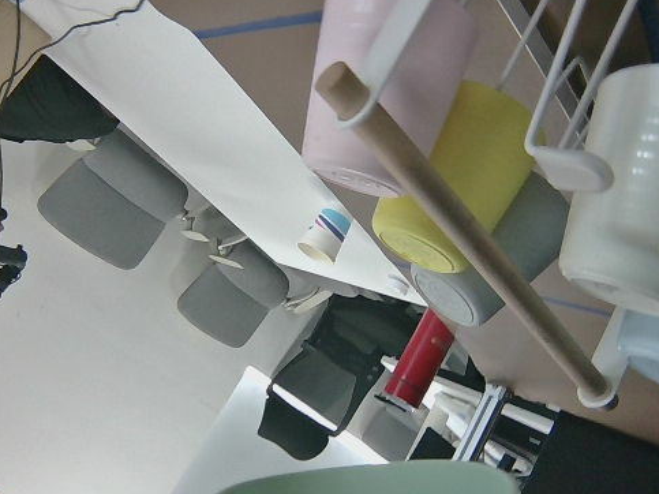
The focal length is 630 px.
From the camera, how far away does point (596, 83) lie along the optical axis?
25.9 cm

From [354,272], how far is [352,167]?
1078 mm

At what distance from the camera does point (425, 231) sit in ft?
1.05

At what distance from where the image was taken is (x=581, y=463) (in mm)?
1011

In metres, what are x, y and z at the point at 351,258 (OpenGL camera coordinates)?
(0.044, -0.024, -1.285)

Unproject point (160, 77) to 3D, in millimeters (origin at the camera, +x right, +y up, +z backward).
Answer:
(-265, 266, -1001)

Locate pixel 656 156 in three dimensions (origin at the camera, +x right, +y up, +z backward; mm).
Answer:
(125, 35, -246)

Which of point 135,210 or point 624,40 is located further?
point 135,210

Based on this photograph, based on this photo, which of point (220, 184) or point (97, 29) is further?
point (220, 184)

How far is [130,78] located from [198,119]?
132 millimetres

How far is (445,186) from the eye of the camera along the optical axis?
0.815ft

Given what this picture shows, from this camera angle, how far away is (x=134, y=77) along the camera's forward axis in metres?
1.06

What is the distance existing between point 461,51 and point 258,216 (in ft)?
3.62

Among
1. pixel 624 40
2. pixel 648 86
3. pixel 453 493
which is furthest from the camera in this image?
pixel 624 40

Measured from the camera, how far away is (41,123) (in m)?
1.35

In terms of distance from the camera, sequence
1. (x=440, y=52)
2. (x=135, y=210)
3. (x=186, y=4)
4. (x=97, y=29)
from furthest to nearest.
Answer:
(x=135, y=210)
(x=97, y=29)
(x=186, y=4)
(x=440, y=52)

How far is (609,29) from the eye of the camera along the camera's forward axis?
359 mm

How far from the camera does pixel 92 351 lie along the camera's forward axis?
2.62m

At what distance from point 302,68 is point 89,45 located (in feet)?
2.05

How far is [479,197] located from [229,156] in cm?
87.7

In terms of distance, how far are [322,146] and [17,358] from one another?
2483 millimetres

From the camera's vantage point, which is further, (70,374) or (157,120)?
(70,374)

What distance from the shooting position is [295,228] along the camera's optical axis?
1317 millimetres
